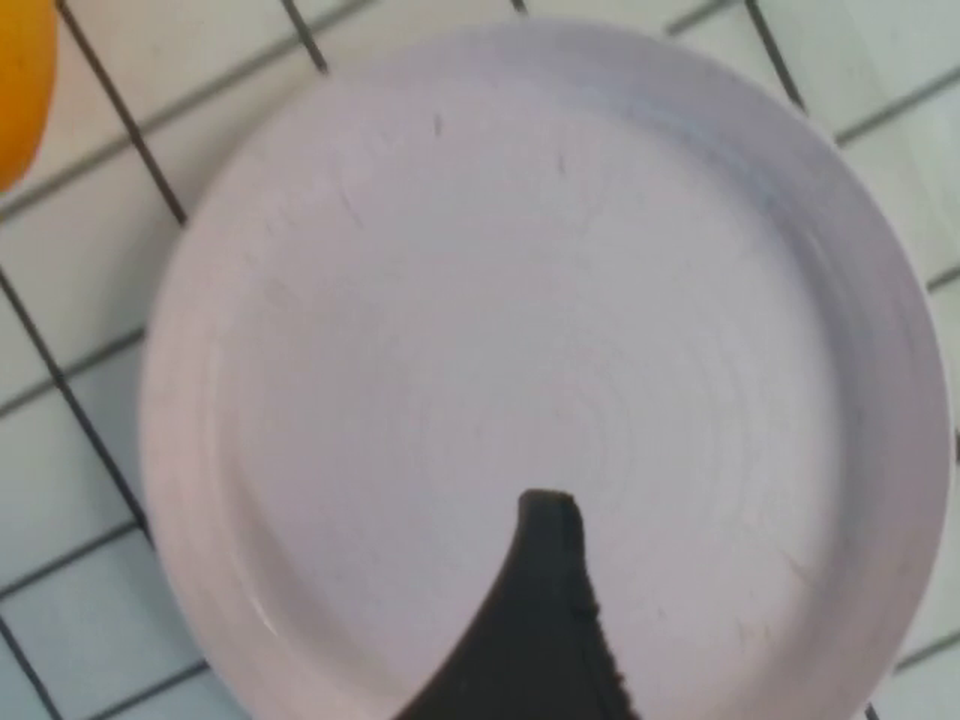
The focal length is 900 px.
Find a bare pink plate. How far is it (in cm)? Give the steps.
Pixel: (525, 299)
Endpoints: (144, 369), (941, 369)
Size in pixels = 941 − 144 = 797 px
Actual size ≈ 19.8 cm
Depth = focal length × actual size / size in pixels = 900 × 19.8 / 797 = 22.4 cm
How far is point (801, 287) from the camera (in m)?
0.229
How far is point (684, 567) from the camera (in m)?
0.241
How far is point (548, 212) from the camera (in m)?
0.232
